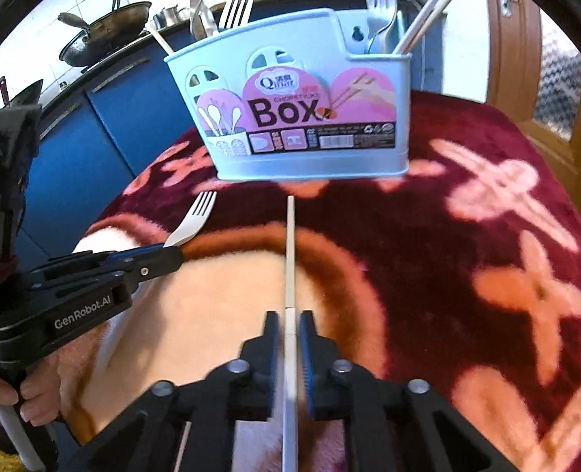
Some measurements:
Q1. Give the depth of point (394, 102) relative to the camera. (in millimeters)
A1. Point (394, 102) sits about 152 millimeters away.

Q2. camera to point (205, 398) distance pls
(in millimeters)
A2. 58 millimeters, roughly.

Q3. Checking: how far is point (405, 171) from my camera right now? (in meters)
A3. 0.20 meters.

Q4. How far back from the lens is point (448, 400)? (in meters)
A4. I'd say 0.08 meters.

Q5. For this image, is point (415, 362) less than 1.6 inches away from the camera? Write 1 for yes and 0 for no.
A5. 0

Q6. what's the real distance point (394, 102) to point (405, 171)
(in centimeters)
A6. Somewhere around 6 centimeters.

